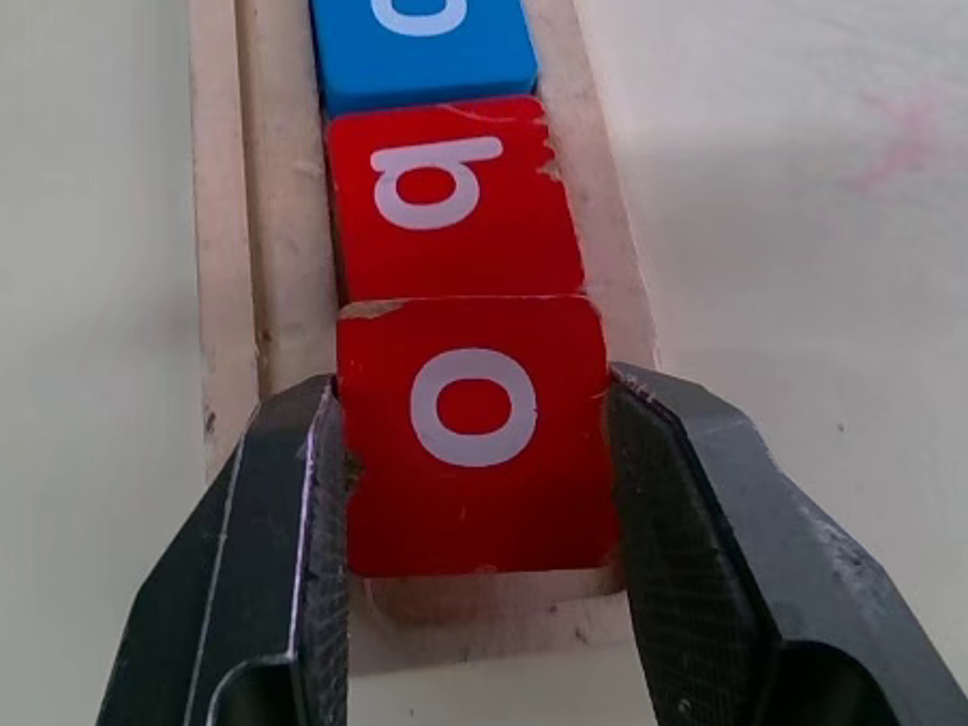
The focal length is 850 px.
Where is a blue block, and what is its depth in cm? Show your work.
Position in the image: (416, 9)
Endpoints: (315, 25), (520, 2)
Size in pixels = sqrt((520 - 315)**2 + (25 - 2)**2) = 206 px
True size ~ 3.1 cm
Distance = focal length * true size / size in pixels = 850 * 3.1 / 206 = 12.8 cm
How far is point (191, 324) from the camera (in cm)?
11.4
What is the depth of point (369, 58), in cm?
12.2
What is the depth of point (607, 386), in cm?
9.6
